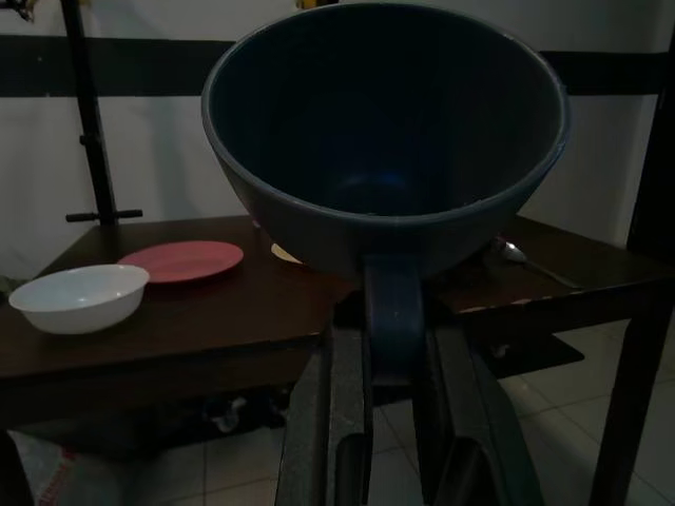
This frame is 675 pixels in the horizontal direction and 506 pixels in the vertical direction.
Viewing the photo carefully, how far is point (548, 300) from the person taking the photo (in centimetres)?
58.6

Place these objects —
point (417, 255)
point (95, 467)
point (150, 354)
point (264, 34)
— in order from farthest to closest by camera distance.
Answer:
point (95, 467)
point (150, 354)
point (264, 34)
point (417, 255)

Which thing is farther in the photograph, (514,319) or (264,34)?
(514,319)

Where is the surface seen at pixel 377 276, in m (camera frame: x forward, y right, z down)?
(0.094, 0.008, 0.007)

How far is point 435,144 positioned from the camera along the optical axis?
183mm

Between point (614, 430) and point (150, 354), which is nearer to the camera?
point (150, 354)

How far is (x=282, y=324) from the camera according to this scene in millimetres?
526

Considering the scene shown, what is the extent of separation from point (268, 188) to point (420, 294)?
4.1 cm

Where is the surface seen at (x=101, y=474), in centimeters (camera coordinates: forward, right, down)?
(97.3, -55.6, 53.7)

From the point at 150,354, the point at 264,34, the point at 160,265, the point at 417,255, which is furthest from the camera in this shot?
the point at 160,265

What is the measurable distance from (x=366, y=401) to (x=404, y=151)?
5.53 inches

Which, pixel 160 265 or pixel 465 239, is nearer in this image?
pixel 465 239

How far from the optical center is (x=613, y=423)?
77.7 cm

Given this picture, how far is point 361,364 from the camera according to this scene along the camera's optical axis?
7.9 cm

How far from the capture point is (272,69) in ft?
0.47

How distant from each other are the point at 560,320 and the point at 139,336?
56.1 centimetres

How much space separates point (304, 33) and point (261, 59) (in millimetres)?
20

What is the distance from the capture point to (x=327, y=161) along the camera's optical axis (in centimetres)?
17.6

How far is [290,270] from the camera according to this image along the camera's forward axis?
0.70 m

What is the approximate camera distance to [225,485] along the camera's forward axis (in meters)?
1.06

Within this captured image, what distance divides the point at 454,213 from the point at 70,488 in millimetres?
1155

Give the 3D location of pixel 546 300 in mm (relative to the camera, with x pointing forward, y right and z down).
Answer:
(586, 280, 80)

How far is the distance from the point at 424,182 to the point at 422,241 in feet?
0.34
